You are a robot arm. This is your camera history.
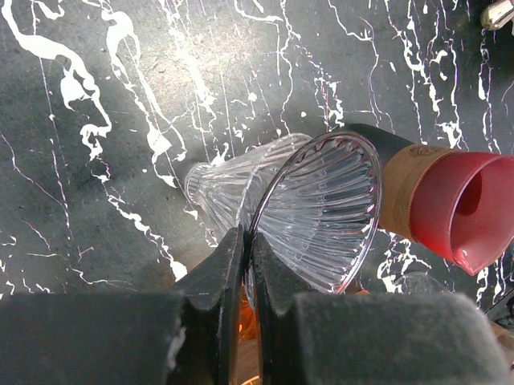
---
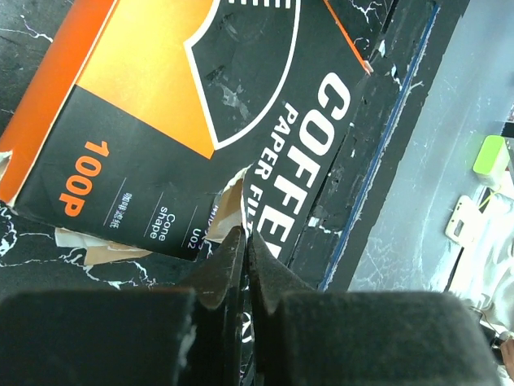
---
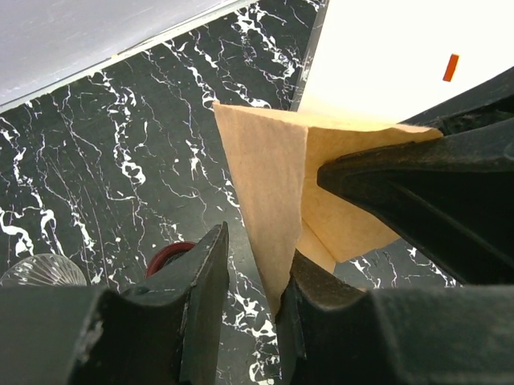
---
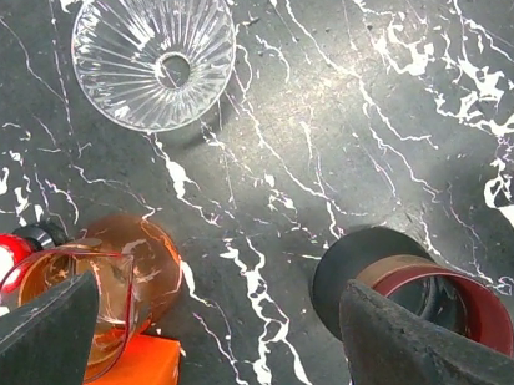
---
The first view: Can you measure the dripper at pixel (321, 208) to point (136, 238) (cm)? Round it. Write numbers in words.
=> fourteen centimetres
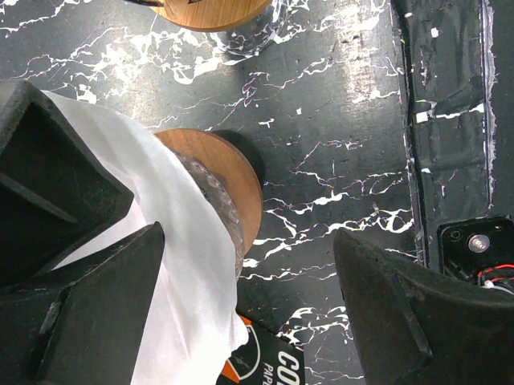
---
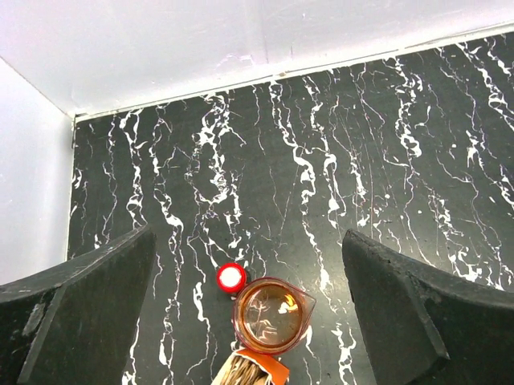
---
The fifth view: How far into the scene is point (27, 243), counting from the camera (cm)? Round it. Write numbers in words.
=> ten centimetres
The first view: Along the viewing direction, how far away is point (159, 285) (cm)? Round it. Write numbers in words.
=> twenty-six centimetres
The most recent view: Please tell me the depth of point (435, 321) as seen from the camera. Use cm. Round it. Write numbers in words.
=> seven centimetres
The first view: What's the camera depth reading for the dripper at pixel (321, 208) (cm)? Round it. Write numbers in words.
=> twenty centimetres
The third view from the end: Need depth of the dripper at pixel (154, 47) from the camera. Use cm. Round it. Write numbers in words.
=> thirty-six centimetres
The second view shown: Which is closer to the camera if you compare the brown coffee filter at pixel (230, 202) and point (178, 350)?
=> point (178, 350)
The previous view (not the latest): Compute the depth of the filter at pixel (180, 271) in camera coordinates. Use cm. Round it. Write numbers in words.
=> fifteen centimetres
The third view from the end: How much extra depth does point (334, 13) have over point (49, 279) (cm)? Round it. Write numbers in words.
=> eight centimetres
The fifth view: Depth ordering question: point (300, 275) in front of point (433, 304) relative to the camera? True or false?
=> false
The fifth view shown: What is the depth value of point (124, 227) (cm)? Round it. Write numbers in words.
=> fifteen centimetres
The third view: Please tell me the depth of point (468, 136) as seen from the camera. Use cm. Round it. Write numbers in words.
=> nine centimetres
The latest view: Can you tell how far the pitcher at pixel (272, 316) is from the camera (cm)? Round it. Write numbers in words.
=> forty-two centimetres
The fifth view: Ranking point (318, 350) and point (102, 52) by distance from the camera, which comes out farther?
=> point (318, 350)
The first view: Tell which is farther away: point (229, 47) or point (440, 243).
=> point (229, 47)
